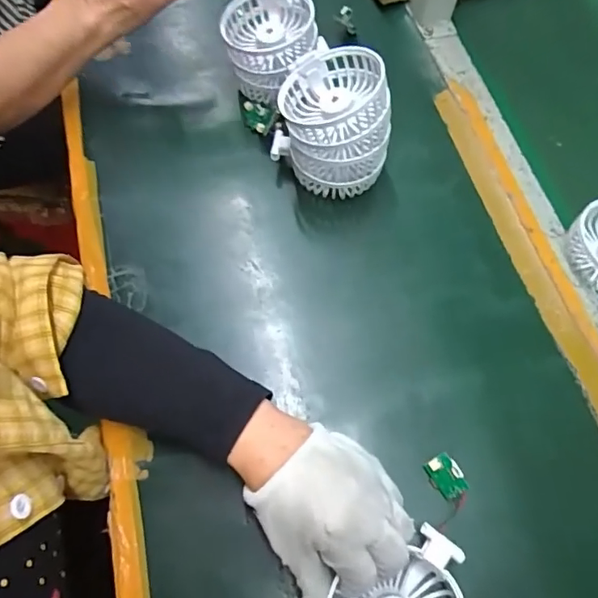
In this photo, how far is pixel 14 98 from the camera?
0.46m

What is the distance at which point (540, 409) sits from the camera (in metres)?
0.40

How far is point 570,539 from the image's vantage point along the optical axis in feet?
1.21

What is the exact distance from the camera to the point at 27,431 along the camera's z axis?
0.909ft

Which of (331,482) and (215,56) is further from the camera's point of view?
(215,56)

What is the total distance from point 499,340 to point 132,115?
422 millimetres

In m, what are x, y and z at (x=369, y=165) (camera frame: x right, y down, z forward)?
(0.064, -0.121, 0.456)

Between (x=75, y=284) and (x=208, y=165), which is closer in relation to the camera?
(x=75, y=284)

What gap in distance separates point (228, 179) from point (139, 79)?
15.7 centimetres

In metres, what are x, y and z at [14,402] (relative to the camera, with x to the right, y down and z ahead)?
(-0.160, 0.058, 0.282)

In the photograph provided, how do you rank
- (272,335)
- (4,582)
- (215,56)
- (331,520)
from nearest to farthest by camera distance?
1. (4,582)
2. (331,520)
3. (272,335)
4. (215,56)

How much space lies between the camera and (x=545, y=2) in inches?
24.75

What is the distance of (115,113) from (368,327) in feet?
1.12

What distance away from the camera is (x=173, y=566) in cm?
35.9

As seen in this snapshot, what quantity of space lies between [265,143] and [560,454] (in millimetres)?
378

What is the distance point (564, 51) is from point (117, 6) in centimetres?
56.0

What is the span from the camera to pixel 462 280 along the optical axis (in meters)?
0.45

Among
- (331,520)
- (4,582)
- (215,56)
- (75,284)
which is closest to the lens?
(4,582)

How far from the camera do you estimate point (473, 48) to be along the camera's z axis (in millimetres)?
658

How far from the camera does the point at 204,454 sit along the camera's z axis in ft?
1.23

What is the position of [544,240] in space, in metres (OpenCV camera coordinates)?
(0.225, -0.054, 0.461)

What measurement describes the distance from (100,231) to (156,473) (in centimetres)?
23.1

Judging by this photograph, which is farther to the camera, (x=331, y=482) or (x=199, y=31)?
(x=199, y=31)
